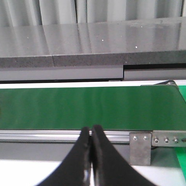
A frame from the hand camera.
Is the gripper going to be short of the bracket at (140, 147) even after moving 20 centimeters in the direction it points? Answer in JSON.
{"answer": false}
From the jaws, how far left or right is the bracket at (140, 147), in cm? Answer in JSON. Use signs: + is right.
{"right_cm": 7.7}
